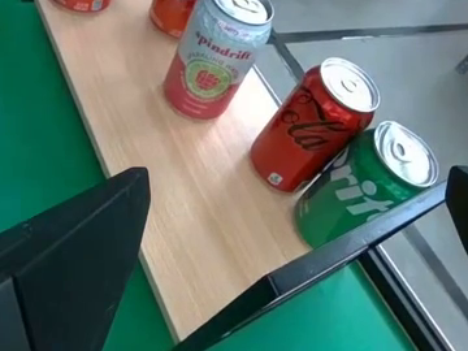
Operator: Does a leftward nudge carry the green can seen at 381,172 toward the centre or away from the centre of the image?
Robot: toward the centre
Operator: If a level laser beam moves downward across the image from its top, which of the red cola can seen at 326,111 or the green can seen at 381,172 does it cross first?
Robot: the red cola can
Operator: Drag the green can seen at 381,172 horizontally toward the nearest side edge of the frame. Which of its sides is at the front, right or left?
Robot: right
